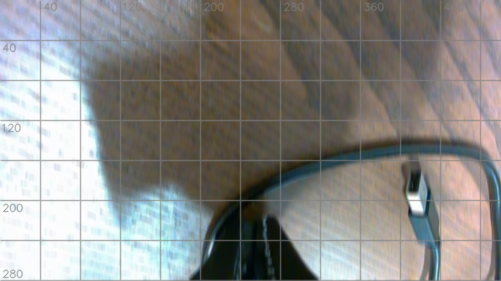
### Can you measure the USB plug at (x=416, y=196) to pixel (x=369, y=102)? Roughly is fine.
Best guess: 5cm.

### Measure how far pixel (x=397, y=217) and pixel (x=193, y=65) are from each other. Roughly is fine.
About 11cm, straight-line.

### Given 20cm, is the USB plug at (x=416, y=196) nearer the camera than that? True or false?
true

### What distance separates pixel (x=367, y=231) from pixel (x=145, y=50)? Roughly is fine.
Straight line: 11cm.

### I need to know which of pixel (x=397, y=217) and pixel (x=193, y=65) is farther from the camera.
Pixel (x=397, y=217) is further.

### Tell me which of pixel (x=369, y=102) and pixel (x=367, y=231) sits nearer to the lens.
That's pixel (x=369, y=102).

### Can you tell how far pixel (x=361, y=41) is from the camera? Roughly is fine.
Maybe 8cm.

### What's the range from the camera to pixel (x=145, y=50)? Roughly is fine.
Approximately 6cm.

